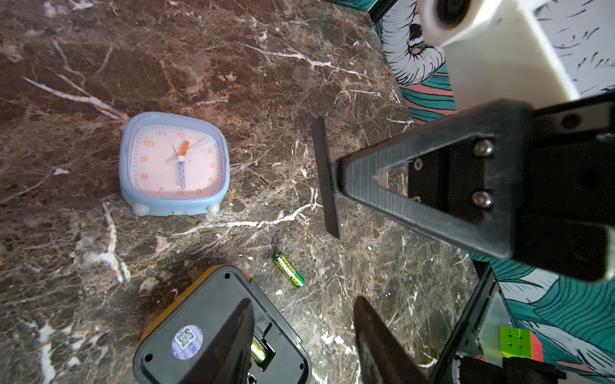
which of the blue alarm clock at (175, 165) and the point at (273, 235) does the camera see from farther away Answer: The point at (273, 235).
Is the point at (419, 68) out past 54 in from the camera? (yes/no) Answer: No.
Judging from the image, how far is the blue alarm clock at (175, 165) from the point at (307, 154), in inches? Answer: 7.6 in.
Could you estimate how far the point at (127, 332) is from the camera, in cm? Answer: 18.9 cm.
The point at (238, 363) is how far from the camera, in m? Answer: 0.075 m.
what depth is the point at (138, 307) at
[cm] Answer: 19.6 cm.
